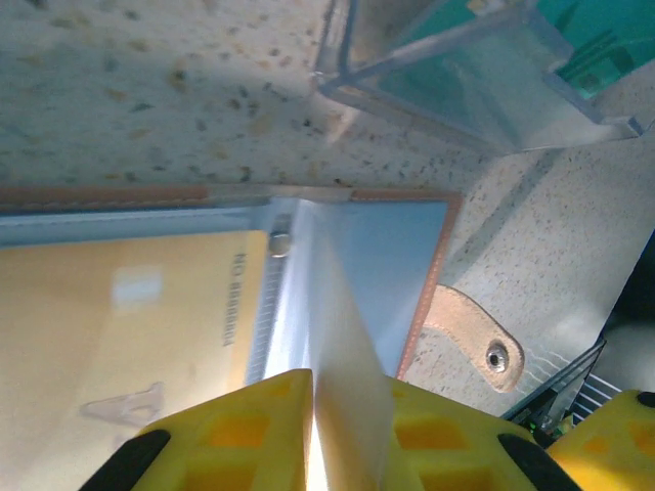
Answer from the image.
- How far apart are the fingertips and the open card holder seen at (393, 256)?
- 6.1 centimetres
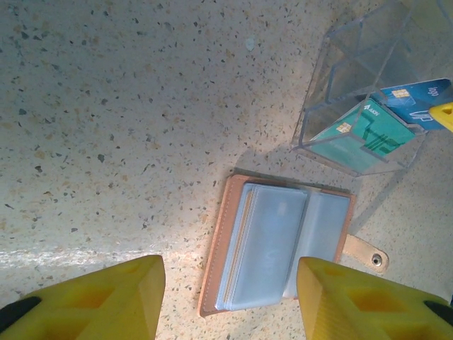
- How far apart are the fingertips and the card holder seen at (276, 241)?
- 12.7 centimetres
